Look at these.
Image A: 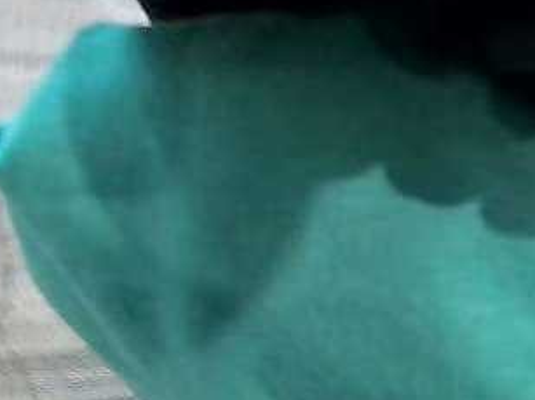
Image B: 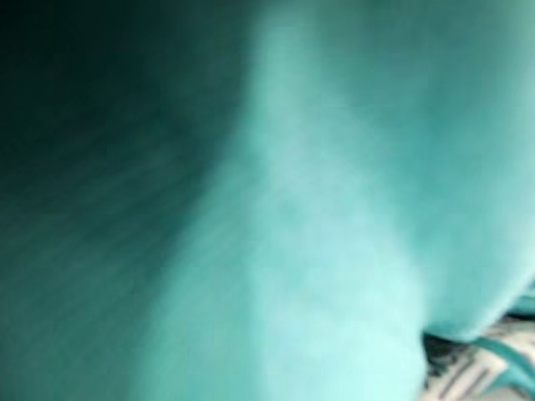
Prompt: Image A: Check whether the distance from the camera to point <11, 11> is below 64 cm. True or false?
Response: false

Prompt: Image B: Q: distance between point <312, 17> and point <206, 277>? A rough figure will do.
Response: around 8 cm

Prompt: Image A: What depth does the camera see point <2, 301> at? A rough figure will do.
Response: around 72 cm

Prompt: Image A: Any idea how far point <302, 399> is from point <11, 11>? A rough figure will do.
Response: around 91 cm

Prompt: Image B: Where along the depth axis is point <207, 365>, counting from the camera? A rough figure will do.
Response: around 7 cm

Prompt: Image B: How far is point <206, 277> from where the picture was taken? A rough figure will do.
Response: around 7 cm

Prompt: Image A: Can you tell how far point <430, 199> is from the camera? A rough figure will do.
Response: around 8 cm

